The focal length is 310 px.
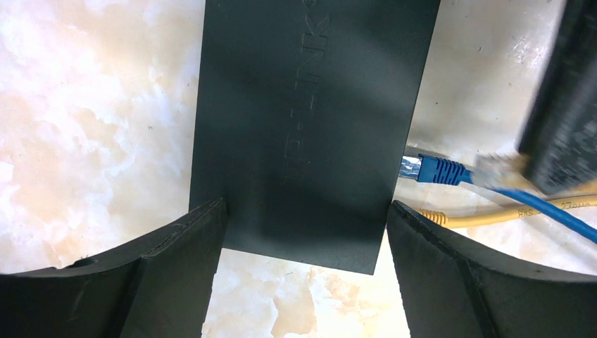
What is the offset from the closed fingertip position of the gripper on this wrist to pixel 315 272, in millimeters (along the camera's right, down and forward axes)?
(7, 44, 37)

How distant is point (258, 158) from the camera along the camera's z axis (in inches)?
5.73

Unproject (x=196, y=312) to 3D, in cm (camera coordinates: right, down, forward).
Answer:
(-4.0, 5.3, 11.2)

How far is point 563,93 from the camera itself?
0.281 ft

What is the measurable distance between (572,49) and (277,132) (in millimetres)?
106

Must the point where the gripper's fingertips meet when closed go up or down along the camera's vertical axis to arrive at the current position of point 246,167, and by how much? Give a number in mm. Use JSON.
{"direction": "up", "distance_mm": 20}

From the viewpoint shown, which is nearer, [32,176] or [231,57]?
[231,57]

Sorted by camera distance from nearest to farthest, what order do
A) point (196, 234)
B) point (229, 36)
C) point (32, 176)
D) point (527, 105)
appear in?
point (196, 234), point (229, 36), point (527, 105), point (32, 176)

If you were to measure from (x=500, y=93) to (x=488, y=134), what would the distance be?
0.071 ft

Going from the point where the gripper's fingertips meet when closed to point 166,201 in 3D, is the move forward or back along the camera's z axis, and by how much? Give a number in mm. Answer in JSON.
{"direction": "forward", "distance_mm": 33}

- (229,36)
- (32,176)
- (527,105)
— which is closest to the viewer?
(229,36)

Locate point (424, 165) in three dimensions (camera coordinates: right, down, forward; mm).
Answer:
(59, -2, 150)

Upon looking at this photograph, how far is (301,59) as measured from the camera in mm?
134

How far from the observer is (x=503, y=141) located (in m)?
0.160

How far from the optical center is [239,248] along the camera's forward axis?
0.515 feet

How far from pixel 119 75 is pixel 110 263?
0.428 feet

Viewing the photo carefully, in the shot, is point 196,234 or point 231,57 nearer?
point 196,234

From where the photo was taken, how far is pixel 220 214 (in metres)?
0.140

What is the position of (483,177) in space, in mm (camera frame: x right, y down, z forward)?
(69, 3, 116)

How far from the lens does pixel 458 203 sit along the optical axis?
0.169 meters

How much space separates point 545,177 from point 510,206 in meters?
0.076

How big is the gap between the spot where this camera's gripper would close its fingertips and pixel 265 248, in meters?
0.030

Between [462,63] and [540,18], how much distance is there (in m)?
0.040

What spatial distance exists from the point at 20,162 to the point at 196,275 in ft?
0.516

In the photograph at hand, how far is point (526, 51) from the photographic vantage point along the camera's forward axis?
15.0 cm

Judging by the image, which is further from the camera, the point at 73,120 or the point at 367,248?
the point at 73,120

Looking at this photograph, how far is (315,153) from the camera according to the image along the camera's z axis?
0.470 feet
